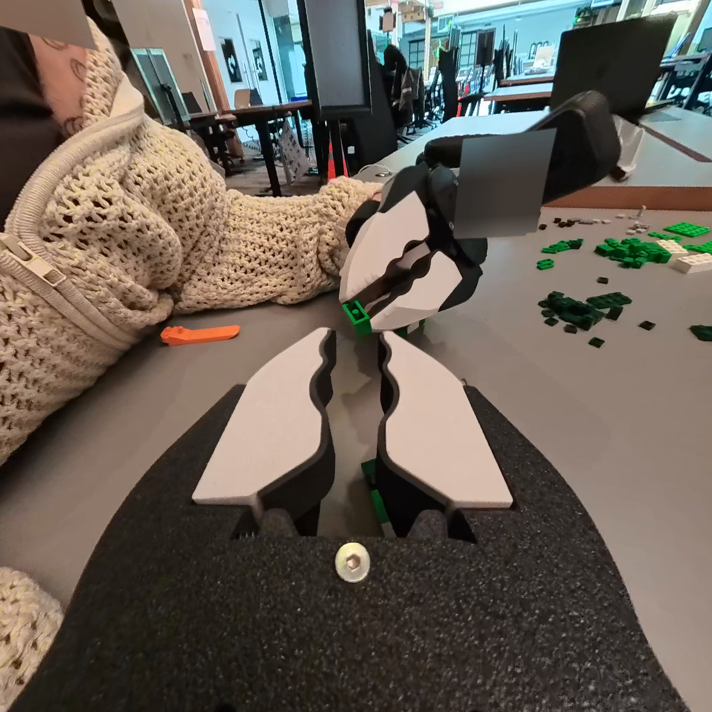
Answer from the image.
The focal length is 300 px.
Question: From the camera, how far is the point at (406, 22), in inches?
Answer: Along the camera's viewing axis, the point at (406, 22) is 195.9 inches out.

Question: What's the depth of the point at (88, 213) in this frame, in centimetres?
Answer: Looking through the camera, the point at (88, 213) is about 17.8 centimetres away.

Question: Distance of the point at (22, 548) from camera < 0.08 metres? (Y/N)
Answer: N.

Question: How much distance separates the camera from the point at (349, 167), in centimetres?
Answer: Looking through the camera, the point at (349, 167) is about 122.7 centimetres away.

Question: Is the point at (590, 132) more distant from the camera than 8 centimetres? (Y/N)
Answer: Y.

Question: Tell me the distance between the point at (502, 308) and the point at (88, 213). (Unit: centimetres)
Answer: The Euclidean distance from the point at (502, 308) to the point at (88, 213) measures 32.1 centimetres.

